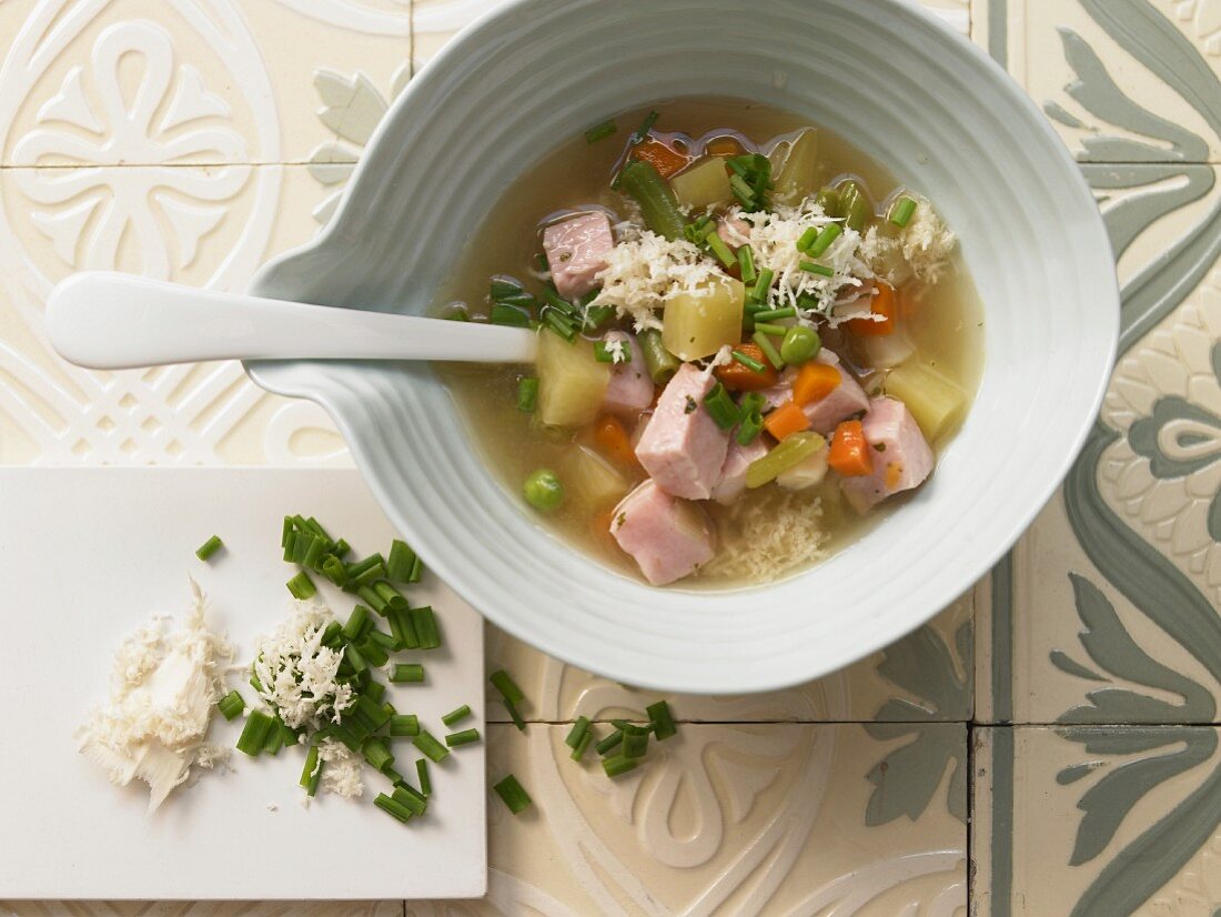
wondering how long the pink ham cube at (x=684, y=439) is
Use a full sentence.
The length of the pink ham cube at (x=684, y=439) is about 3.3 centimeters.
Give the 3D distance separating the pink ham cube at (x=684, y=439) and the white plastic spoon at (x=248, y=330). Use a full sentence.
A straight line from the pink ham cube at (x=684, y=439) to the white plastic spoon at (x=248, y=330) would be 10.6 centimeters long.
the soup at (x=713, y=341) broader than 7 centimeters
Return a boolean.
true
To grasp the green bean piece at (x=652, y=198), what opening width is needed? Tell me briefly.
The green bean piece at (x=652, y=198) measures 0.9 centimeters across.
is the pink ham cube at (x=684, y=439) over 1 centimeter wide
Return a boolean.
true
